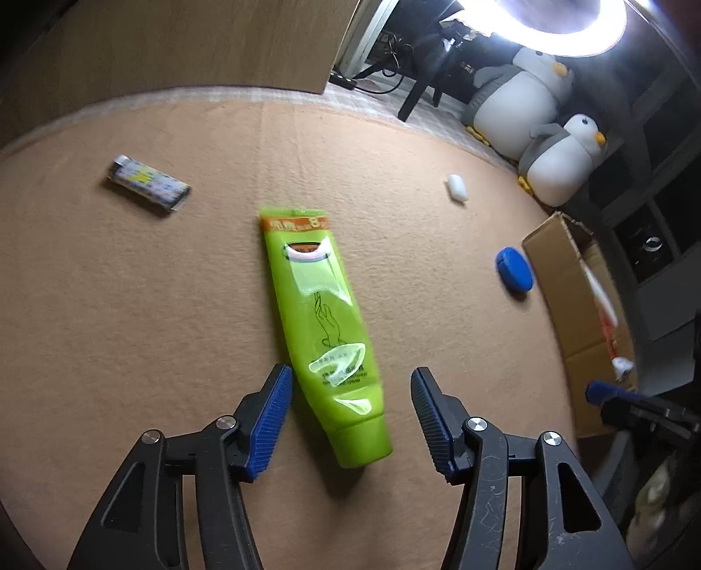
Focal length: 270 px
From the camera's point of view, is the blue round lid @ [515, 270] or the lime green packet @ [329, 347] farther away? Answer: The blue round lid.
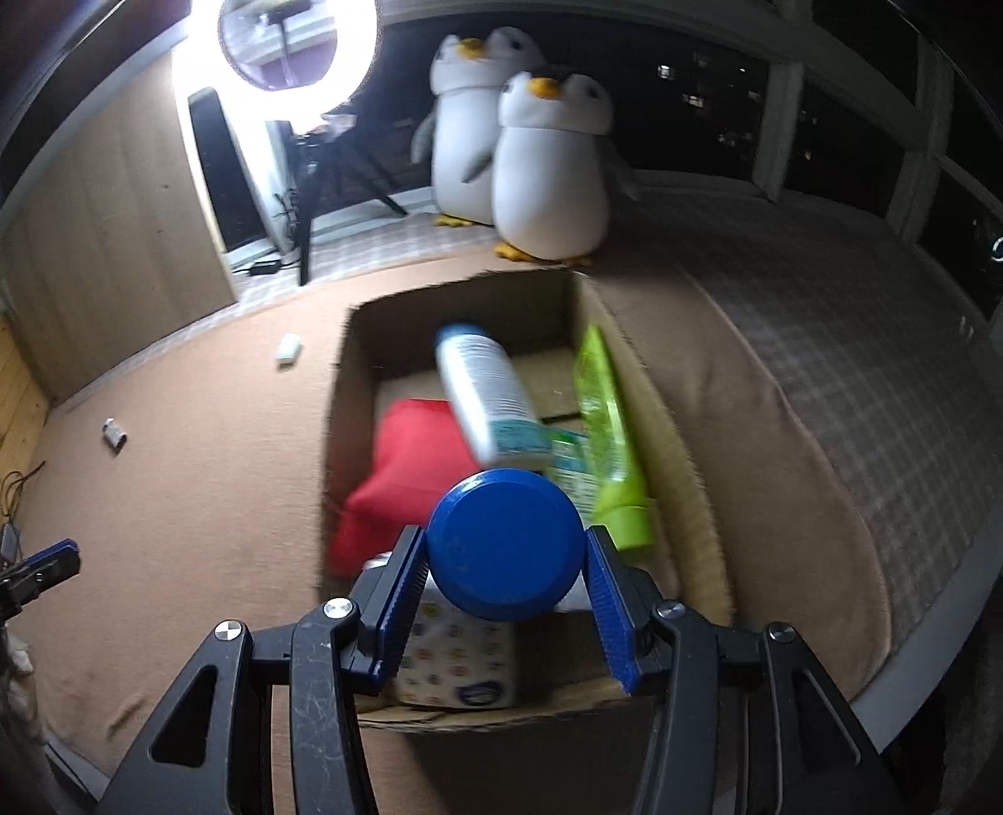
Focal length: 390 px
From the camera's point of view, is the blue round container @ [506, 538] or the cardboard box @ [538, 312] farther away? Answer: The cardboard box.
